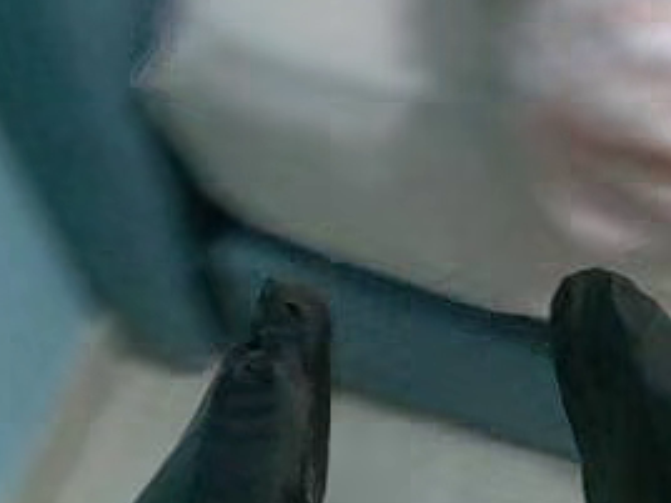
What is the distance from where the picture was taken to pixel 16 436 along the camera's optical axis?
0.814 meters

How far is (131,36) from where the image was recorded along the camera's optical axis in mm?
547

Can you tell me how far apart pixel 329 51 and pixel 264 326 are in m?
0.417

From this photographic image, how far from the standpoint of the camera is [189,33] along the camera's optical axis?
525 mm

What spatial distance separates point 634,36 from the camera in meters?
0.375

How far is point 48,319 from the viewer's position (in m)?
0.798

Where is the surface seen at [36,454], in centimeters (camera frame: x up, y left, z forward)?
(-16.5, 24.1, 83.3)

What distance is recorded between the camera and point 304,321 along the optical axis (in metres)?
0.102

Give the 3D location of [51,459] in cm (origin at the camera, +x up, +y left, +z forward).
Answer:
(-16.9, 22.9, 83.4)

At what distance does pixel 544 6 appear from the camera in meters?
0.377

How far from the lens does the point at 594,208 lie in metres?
0.434

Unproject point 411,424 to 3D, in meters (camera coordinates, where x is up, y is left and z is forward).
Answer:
(-0.143, -0.063, 0.845)

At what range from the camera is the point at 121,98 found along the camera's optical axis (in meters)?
0.558
